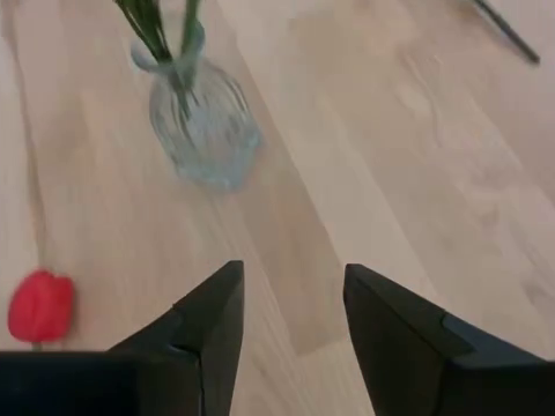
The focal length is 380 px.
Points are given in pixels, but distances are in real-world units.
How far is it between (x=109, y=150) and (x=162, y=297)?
12.6 cm

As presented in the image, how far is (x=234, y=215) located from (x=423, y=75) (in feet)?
0.588

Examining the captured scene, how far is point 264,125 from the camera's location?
0.284 metres

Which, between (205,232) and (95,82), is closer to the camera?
(205,232)

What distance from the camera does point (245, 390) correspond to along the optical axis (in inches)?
8.67

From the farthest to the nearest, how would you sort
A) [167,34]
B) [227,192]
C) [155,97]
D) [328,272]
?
[167,34], [155,97], [227,192], [328,272]

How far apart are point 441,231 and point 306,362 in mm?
119

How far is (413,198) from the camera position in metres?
0.255

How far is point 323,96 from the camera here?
0.289 meters

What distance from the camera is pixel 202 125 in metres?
0.289

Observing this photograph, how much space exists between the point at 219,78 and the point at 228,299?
0.262 m

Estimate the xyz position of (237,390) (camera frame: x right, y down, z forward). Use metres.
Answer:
(-0.024, 0.109, 0.220)

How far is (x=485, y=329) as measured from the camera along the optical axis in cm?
22.3

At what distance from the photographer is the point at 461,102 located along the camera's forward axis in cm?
27.8

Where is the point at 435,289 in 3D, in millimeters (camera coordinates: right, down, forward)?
(97, 50, 233)

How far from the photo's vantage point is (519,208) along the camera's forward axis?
24.7cm

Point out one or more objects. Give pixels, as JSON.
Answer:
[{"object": "small clear vase", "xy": [200, 128]}]

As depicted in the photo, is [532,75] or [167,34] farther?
[167,34]
